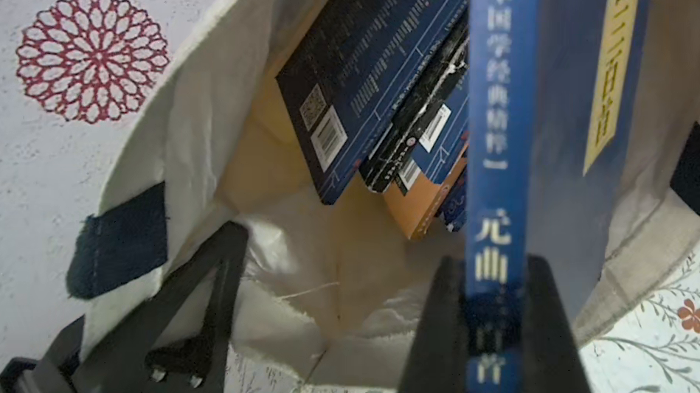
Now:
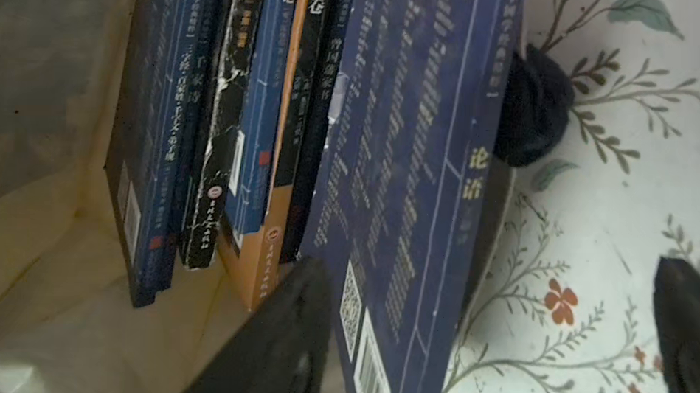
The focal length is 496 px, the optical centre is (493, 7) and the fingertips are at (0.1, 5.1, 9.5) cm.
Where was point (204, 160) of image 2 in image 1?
[414, 117]
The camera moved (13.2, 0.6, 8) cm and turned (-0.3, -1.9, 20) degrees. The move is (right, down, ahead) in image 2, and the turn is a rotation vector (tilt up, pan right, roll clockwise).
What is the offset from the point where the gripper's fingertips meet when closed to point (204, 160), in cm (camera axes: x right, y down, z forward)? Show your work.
Match in image 1: (414, 117)
Lens distortion: small
Without the rotation = (414, 117) rotated by (0.3, 1.9, -20) degrees = (472, 131)
Shift in x = 472 - 204 = 268 px
Pixels from centre = 472 - 493 = -21 px
Depth = (focal length * move right - pixels from centre * move ahead) / shift = (496 * 13.2 - (-21) * 8) / 268 = (6547.2 - (-168)) / 268 = 6715.2 / 268 = 25.1 cm
Right of the camera: about -14.7 cm
Down from the camera: about 7.2 cm
From the fingertips = (right, down, depth) - fingertips = (-14.7, 7.2, 25.1) - (0.1, 5.1, 9.5) = (-14.8, 2.1, 15.6) cm
Is that point where the fingertips would close? no
